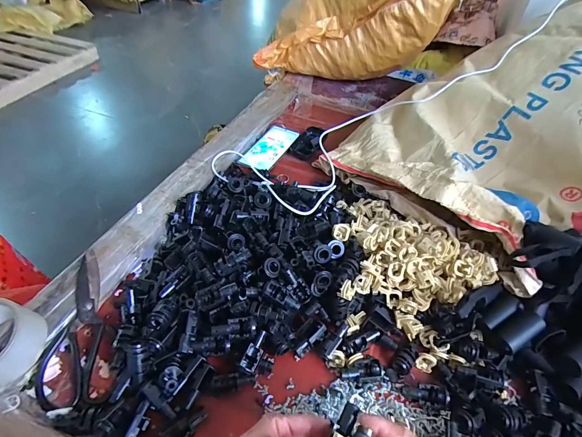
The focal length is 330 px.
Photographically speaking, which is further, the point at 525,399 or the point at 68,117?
the point at 68,117

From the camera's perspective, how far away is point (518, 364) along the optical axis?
0.448m

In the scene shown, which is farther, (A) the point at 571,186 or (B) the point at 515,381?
(A) the point at 571,186

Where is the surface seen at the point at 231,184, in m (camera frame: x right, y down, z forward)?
(-0.104, -0.060, 0.581)

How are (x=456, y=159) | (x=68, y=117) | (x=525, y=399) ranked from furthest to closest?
1. (x=68, y=117)
2. (x=456, y=159)
3. (x=525, y=399)

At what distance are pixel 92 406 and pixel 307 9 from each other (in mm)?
963

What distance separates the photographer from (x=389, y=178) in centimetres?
56.4

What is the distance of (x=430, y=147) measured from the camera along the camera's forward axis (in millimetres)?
580

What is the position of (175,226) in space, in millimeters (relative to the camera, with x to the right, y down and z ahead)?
(-186, 12, 537)

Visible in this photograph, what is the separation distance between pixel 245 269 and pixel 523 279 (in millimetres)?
384

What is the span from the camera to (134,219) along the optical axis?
1.817ft

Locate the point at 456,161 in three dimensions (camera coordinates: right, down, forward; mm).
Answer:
(266, -92, 534)

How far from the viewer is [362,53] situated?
0.862 metres

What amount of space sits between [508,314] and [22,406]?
1.992ft

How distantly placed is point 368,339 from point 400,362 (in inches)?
1.89

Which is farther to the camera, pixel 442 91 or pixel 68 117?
pixel 68 117

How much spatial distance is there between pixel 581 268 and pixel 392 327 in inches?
10.18

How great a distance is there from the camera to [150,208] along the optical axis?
57.2 centimetres

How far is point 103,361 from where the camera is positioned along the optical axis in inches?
16.79

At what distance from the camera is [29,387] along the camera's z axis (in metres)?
0.399

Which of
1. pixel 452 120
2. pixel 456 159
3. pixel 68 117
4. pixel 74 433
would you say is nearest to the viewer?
pixel 74 433

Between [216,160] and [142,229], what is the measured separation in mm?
204

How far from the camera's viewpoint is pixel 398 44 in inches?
32.22
